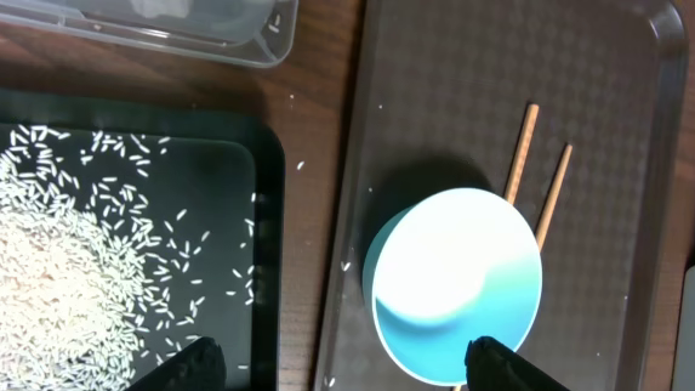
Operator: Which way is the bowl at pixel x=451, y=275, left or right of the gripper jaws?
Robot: Right
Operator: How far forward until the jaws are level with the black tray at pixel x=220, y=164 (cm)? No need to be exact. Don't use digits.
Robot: Fifteen centimetres
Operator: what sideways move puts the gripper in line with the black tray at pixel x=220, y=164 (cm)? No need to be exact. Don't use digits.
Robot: Left: seven centimetres
